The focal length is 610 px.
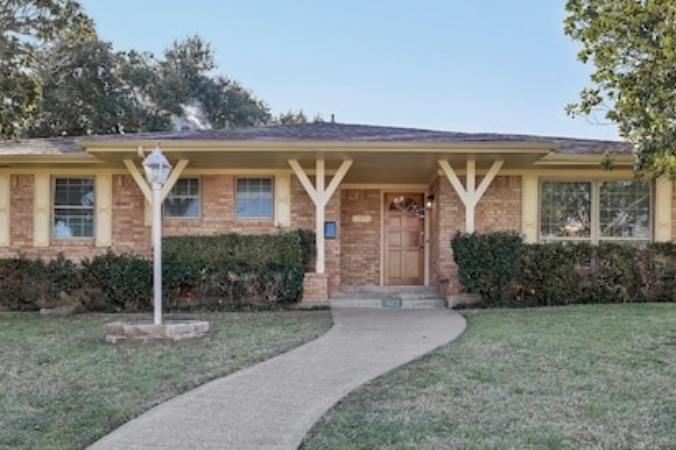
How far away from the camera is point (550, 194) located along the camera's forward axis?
41.7ft

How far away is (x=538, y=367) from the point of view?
5764mm

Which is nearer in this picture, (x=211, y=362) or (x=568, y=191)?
(x=211, y=362)

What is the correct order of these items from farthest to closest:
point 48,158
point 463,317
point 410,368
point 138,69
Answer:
point 138,69, point 48,158, point 463,317, point 410,368

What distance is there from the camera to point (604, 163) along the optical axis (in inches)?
440

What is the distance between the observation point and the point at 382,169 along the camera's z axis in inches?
487

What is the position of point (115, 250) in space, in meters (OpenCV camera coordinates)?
(-4.46, 0.52, 12.19)

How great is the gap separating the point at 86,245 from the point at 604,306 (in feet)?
31.8

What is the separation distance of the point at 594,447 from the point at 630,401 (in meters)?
1.17

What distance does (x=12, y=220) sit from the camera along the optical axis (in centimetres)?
1226

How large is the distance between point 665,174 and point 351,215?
6074 millimetres

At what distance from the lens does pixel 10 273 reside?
10.9m

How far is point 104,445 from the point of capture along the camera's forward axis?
12.3 ft

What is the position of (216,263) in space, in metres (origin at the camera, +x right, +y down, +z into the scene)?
(-2.18, 0.70, 10.91)

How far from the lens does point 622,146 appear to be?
523 inches

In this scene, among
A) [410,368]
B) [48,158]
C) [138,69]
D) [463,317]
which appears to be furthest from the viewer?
[138,69]

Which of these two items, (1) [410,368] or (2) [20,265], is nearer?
(1) [410,368]

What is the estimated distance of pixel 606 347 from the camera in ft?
21.6

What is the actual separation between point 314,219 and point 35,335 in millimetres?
5973

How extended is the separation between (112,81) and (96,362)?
2013 centimetres

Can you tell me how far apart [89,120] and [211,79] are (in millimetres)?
6569

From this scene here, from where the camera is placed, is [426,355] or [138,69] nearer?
[426,355]

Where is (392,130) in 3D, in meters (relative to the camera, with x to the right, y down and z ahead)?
(1.19, -2.08, 13.81)
